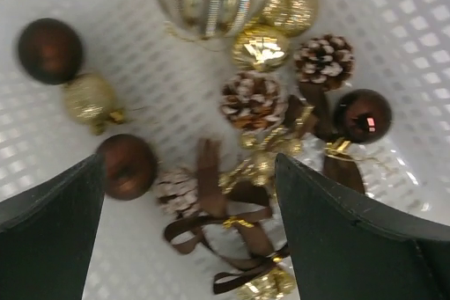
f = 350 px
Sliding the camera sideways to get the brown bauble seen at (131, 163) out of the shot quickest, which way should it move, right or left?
right

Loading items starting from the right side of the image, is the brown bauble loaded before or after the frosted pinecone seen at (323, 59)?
after

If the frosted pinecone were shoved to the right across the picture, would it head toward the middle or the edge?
the edge

